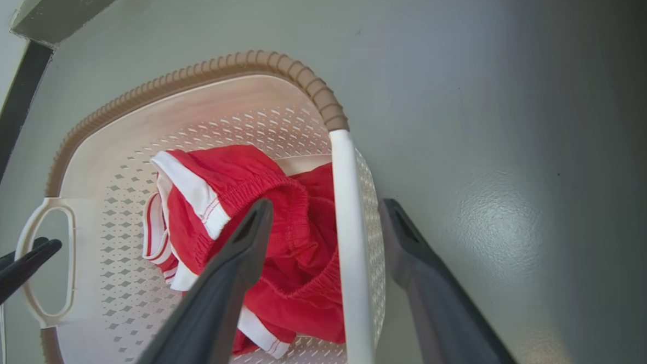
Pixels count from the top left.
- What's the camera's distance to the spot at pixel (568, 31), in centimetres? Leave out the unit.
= 18.3
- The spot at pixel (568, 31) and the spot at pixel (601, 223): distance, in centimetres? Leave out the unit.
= 13.2
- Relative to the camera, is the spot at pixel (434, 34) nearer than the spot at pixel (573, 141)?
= No
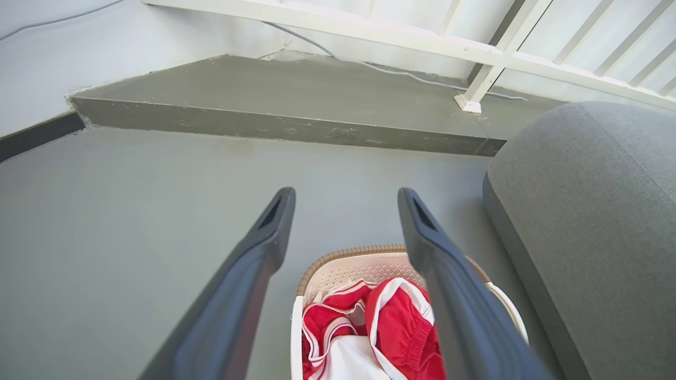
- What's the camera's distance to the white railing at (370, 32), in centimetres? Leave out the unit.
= 58.8
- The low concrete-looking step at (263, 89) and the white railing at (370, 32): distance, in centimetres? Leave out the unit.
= 28.7
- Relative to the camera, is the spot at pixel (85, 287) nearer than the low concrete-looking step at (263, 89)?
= Yes
